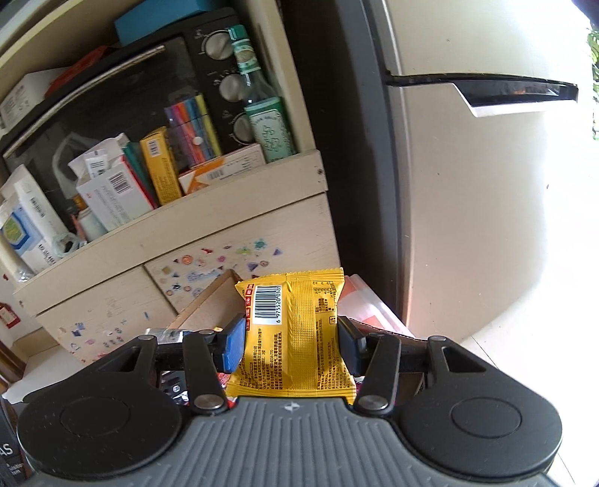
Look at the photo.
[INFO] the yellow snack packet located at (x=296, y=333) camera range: 12.8 centimeters
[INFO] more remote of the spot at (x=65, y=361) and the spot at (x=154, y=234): The spot at (x=65, y=361)
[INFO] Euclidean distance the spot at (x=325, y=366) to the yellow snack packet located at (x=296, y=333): 2.1 centimeters
